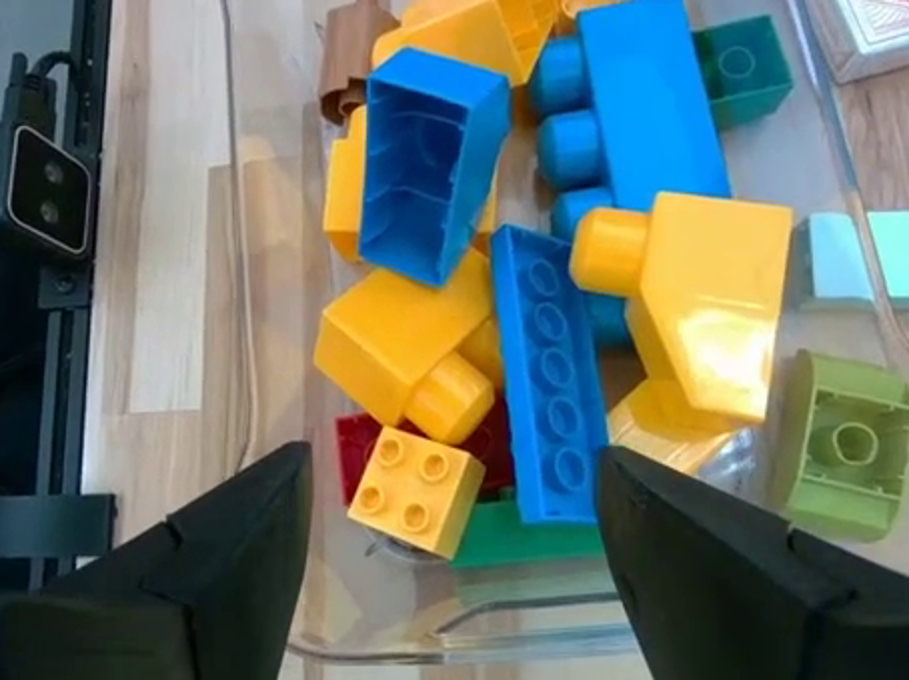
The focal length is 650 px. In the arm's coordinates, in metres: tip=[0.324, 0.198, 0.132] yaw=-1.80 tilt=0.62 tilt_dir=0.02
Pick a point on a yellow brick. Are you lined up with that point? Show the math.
Yellow brick: at (423, 477)
Where the gripper would land if lowered straight down: (487, 496)
Gap right in the picture ≈ -0.019 m
Gap up in the picture ≈ 0.005 m
Picture right, in the arm's axes = (cos(yaw), sin(yaw)) = (cos(-1.80), sin(-1.80)) = (-0.227, -0.974)
Picture up, in the arm's axes = (-sin(yaw), cos(yaw)) = (0.974, -0.227)
Move = gap right · picture right + gap up · picture up = -0.019 · (-0.227, -0.974) + 0.005 · (0.974, -0.227) = (0.009, 0.017) m
Target = tip + move = (0.324, 0.198) + (0.009, 0.017) = (0.333, 0.215) m
Length of the move = √(0.009² + 0.017²) = 0.019 m
Lined up (within 0.02 m)? 0.019 < 0.02, so yes
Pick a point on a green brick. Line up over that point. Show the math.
Green brick: at (845, 437)
Where the gripper would land if lowered straight down: (487, 496)
Gap right in the picture ≈ 0.118 m
Gap up in the picture ≈ 0.018 m
Picture right, in the arm's axes = (cos(yaw), sin(yaw)) = (cos(-1.80), sin(-1.80)) = (-0.227, -0.974)
Picture up, in the arm's axes = (-sin(yaw), cos(yaw)) = (0.974, -0.227)
Move = gap right · picture right + gap up · picture up = 0.118 · (-0.227, -0.974) + 0.018 · (0.974, -0.227) = (-0.009, -0.119) m
Target = tip + move = (0.324, 0.198) + (-0.009, -0.119) = (0.315, 0.079) m
Length of the move = √((-0.009)² + (-0.119)²) = 0.119 m
Already lined up (within 0.02 m)? 0.119 ≥ 0.02, so no
